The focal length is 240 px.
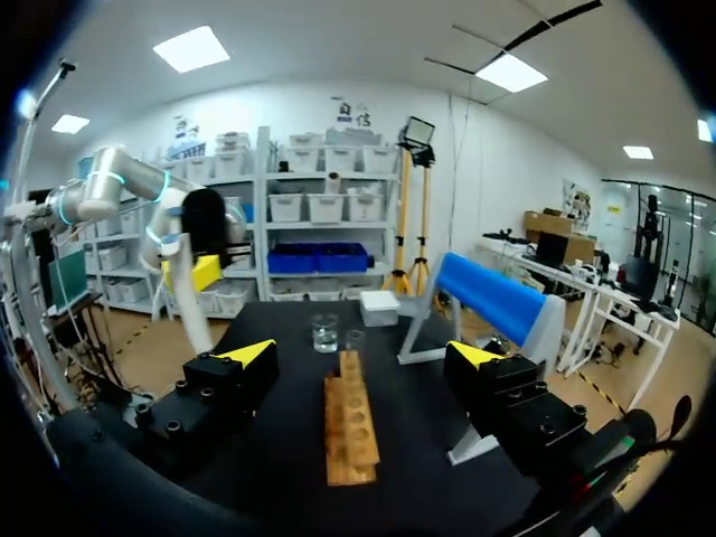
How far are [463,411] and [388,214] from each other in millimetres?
2140

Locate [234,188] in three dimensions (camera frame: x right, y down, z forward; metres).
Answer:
(-1.327, -0.759, 2.096)

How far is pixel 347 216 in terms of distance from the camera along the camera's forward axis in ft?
6.54

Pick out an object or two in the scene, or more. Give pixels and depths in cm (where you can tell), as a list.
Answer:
- rack [349,430]: 24.7 cm
- glass beaker [326,331]

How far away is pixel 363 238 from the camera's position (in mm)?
2549

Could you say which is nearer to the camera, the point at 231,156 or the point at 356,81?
the point at 231,156

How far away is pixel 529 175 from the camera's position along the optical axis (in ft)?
8.78

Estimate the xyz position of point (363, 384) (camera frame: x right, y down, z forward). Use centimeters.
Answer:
(0.0, 19.3, 33.8)

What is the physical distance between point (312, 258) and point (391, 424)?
5.444 feet

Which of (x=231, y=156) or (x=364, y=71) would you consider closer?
(x=231, y=156)

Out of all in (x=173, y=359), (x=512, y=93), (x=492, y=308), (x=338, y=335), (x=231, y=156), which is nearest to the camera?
(x=492, y=308)

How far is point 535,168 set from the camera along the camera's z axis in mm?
2666

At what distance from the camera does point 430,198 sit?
252.1 centimetres

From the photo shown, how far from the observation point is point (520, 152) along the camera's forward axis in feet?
8.46

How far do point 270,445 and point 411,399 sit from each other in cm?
27.4

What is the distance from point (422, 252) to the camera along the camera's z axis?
2198mm

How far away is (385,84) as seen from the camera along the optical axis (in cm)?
213.9

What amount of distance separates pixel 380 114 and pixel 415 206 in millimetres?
1109
